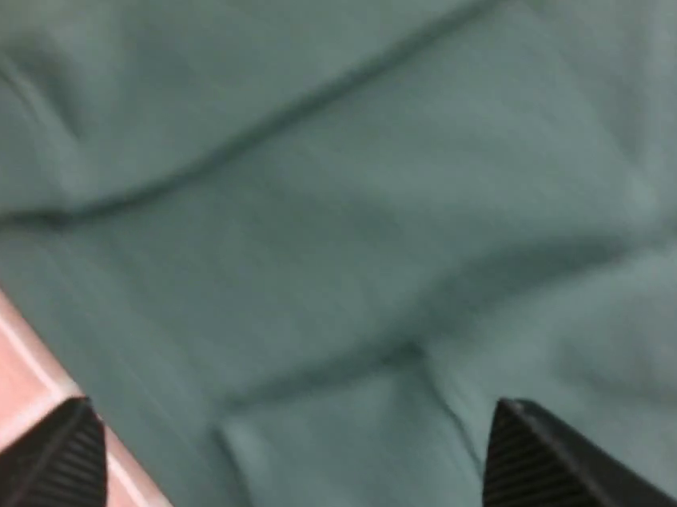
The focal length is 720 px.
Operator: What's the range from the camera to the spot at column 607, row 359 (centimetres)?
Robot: About 16.2 centimetres.
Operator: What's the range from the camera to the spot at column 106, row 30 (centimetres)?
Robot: About 15.4 centimetres.
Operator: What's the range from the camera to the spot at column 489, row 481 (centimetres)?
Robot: About 11.9 centimetres.
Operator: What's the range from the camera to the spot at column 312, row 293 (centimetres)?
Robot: About 16.7 centimetres.
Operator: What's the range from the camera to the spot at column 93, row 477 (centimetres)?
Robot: About 10.8 centimetres.
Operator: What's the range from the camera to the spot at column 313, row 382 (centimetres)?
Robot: About 17.5 centimetres.
